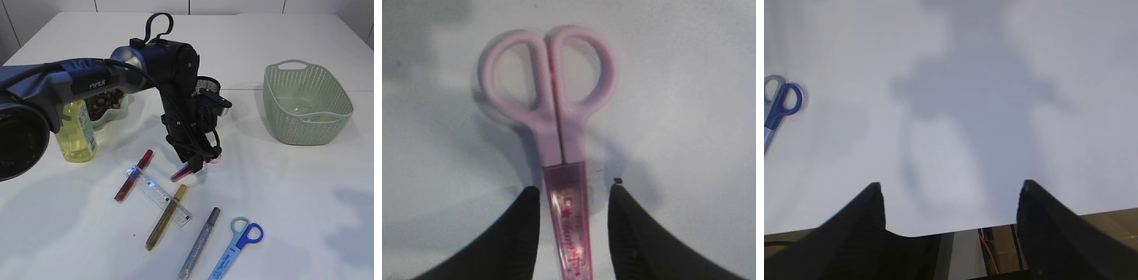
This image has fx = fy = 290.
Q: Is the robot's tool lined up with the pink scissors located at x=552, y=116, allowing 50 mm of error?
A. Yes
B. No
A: A. Yes
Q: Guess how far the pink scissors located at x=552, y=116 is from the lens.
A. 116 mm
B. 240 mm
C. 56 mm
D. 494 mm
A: A. 116 mm
